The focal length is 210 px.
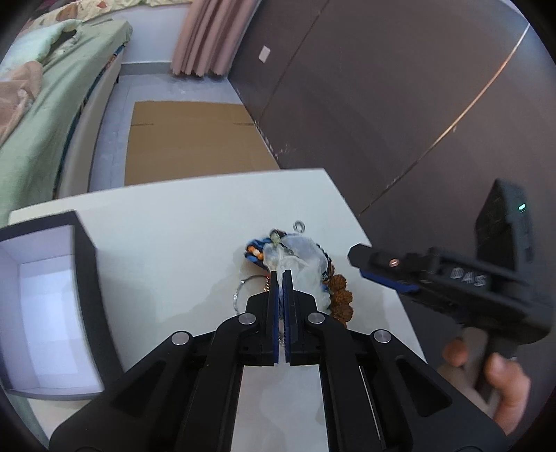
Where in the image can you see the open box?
(52,306)

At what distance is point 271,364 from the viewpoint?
0.068m

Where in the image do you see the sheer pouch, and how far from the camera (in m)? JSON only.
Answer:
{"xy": [306, 259], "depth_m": 0.182}

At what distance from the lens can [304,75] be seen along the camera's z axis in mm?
762

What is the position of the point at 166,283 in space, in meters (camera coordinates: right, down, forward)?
(-0.092, 0.048, 0.156)

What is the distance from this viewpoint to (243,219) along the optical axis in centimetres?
22.2

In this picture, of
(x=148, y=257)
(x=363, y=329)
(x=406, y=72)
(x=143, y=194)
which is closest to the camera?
(x=148, y=257)

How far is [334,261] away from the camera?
0.798 ft

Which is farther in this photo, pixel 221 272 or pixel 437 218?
pixel 437 218

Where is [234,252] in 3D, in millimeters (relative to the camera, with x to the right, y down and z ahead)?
(-41, 25, 199)

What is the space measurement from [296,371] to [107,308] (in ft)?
0.559

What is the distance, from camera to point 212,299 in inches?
6.61

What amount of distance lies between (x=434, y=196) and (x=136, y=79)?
5.709 ft

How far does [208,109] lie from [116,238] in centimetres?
115.2

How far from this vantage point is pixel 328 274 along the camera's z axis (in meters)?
0.197

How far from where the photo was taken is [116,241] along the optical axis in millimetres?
150

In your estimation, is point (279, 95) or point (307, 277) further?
point (279, 95)

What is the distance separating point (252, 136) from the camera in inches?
41.85

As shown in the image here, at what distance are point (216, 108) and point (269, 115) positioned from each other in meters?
0.340
